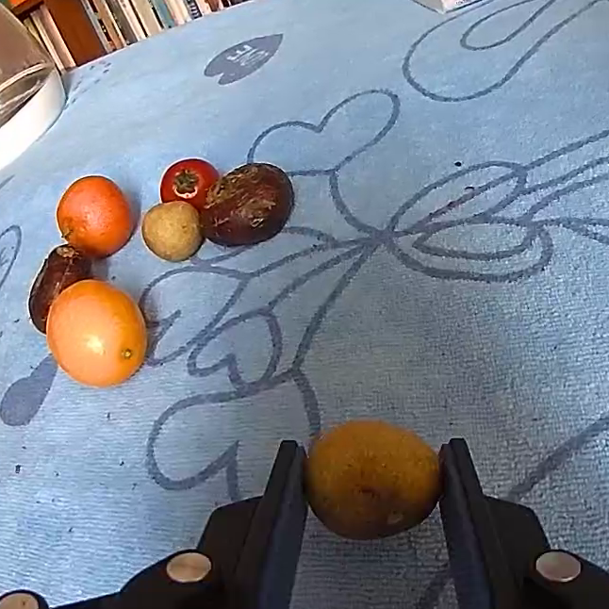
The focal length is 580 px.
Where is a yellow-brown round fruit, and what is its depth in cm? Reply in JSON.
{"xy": [371, 480], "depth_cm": 10.8}
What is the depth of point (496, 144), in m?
0.229
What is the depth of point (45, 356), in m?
0.225
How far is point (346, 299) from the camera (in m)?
0.195
